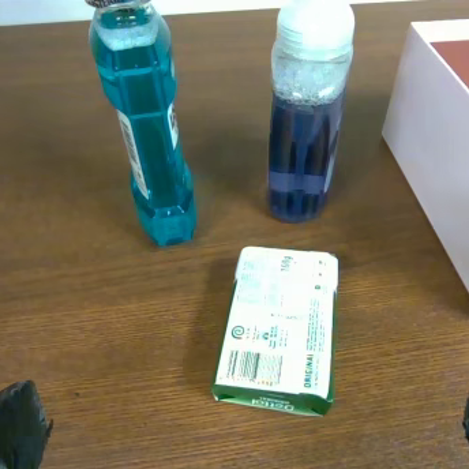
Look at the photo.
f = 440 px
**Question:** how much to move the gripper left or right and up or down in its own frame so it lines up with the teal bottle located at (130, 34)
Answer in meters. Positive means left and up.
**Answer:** (+0.057, +0.071)

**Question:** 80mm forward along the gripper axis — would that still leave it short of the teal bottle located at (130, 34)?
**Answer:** yes

